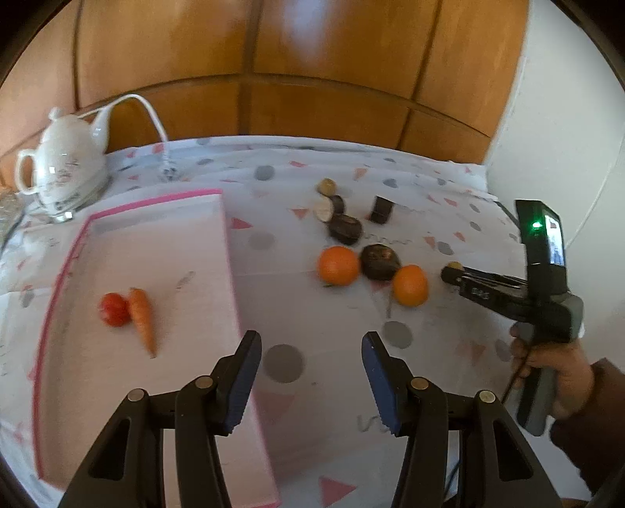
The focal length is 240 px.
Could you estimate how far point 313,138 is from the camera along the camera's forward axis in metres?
0.454

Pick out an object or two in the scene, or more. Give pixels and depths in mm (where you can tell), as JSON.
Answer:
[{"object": "pink-rimmed tray", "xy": [231, 274]}, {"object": "patterned tablecloth", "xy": [410, 195], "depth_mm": 403}, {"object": "carrot", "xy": [143, 319], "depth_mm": 149}, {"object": "dark round fruit", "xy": [380, 261], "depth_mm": 233}, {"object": "red tomato", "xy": [113, 310], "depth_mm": 141}, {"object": "white teapot", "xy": [65, 156]}]

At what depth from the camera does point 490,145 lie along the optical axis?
55.8 centimetres

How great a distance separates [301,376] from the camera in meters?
0.162

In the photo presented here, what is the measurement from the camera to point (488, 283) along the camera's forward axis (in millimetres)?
173

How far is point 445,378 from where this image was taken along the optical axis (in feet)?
0.568

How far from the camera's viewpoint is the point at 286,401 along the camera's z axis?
5.80 inches

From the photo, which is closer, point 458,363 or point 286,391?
point 286,391

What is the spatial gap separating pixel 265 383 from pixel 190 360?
0.058m

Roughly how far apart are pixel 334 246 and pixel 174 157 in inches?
14.59

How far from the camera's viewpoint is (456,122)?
48.3 cm

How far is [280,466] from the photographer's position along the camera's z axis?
115mm

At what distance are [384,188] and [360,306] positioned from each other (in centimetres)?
27.1

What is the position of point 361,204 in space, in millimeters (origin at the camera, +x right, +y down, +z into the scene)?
(77, -103, 350)

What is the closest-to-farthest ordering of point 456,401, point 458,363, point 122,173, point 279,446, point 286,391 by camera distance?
point 456,401
point 279,446
point 286,391
point 458,363
point 122,173

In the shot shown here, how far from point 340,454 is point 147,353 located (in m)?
0.158

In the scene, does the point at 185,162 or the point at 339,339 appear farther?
the point at 185,162

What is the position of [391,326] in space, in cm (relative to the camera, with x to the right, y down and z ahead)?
(7.4, 4.9, 20.6)
